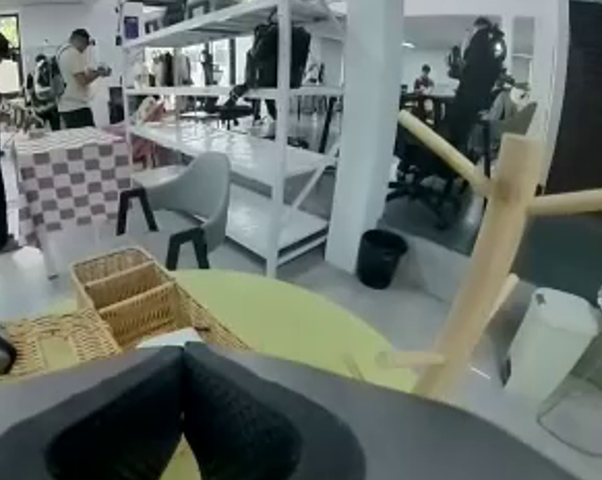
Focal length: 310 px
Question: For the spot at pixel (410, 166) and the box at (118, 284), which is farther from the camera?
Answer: the spot at pixel (410, 166)

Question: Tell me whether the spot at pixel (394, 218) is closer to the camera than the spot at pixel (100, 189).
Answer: no

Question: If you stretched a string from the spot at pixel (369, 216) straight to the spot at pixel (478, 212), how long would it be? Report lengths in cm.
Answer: 95 centimeters

